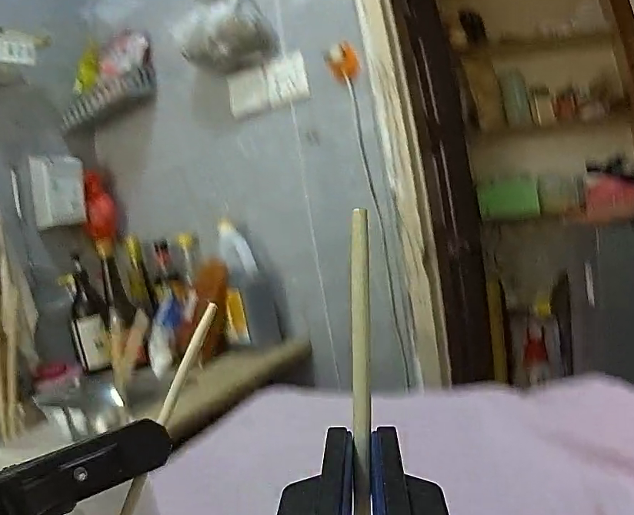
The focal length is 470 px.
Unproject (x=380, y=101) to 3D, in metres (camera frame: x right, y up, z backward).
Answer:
(0.108, 0.280, -0.807)

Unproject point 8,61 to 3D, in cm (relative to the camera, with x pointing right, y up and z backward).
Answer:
(-64.9, 43.2, -77.9)

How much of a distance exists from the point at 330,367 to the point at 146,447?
775 mm

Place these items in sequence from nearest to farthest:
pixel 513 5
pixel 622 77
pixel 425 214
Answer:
pixel 425 214, pixel 622 77, pixel 513 5

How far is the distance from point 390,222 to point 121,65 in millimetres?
704

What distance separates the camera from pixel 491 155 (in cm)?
196.4

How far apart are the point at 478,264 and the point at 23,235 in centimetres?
134.2

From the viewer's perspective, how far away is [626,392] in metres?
0.350

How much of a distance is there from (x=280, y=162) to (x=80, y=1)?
84.0 cm

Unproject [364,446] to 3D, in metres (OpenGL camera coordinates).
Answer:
(0.012, -0.049, -0.116)

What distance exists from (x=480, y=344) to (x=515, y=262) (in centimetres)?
65.2

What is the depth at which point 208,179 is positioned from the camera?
3.199 feet

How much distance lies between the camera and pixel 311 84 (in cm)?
85.1

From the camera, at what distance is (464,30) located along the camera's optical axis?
1883 mm

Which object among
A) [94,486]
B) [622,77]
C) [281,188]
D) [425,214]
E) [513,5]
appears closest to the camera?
[94,486]

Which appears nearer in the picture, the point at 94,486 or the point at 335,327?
the point at 94,486

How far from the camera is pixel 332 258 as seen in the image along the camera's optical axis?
34.54 inches

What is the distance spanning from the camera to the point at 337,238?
869mm

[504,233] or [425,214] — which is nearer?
[425,214]

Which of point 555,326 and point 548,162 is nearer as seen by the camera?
point 555,326

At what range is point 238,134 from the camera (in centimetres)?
92.9

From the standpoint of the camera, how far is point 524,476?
0.996 feet

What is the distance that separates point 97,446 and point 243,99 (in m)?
0.862
